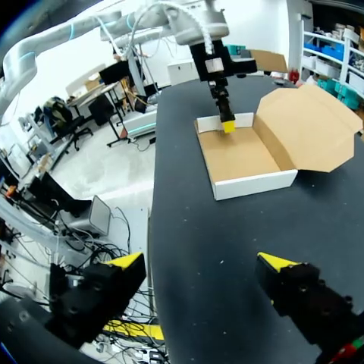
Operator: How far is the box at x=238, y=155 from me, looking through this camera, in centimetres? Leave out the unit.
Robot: 30.4
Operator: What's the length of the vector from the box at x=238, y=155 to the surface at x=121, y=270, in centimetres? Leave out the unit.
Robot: 29.3
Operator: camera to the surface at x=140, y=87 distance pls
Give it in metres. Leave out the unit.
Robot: 1.679
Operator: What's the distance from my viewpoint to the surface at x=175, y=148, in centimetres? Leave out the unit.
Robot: 36.1
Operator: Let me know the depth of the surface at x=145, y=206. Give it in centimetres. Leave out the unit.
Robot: 110.5
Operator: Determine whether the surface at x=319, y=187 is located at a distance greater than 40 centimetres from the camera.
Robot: Nope
